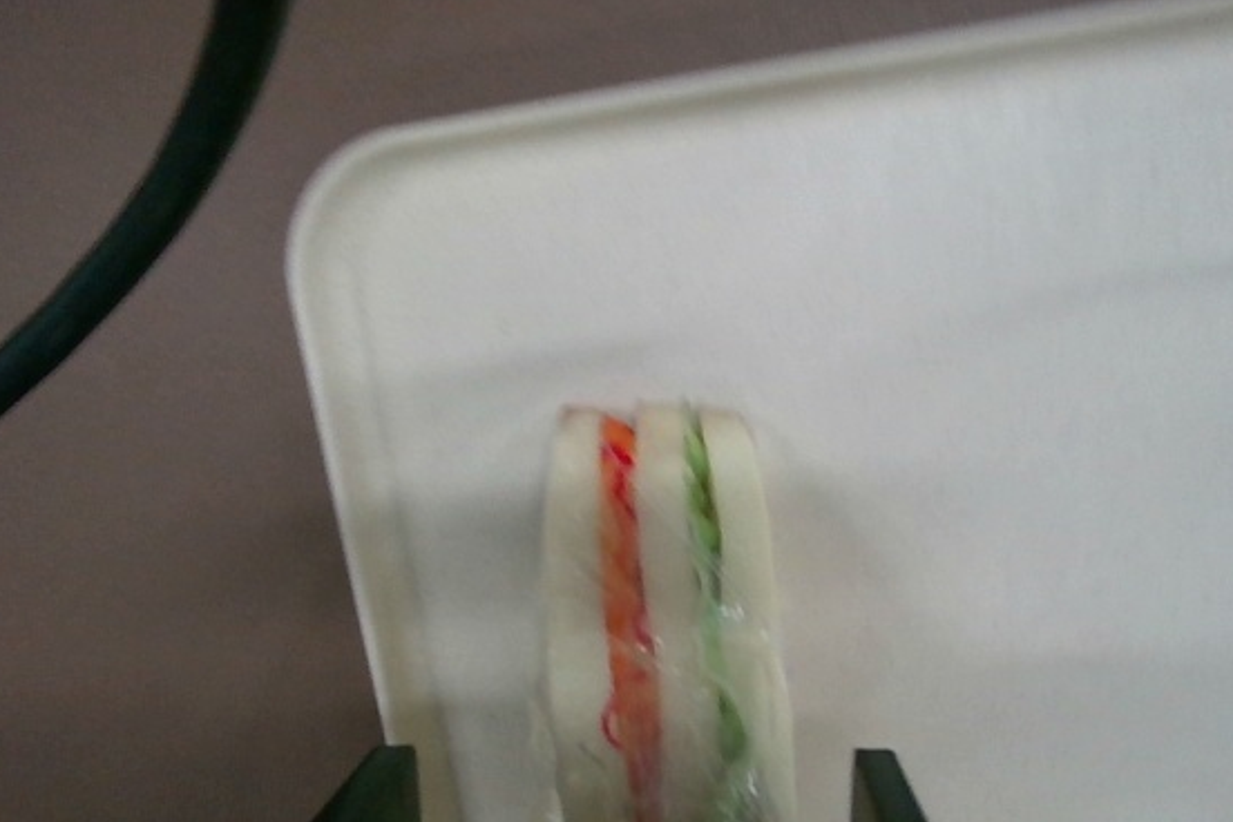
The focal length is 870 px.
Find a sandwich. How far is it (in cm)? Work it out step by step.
Pixel: (653, 619)
Opposite edges: (548, 709), (789, 716)
Span in pixels = √((789 - 548)² + (716 - 709)²) = 241 px
Actual span ≈ 4.8 cm
Distance from the camera = focal length × actual span / span in pixels = 870 × 4.8 / 241 = 17.3 cm
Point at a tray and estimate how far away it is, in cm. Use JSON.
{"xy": [1055, 394], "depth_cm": 20.9}
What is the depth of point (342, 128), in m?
0.214
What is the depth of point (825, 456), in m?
0.217
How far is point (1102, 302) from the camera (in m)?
0.205
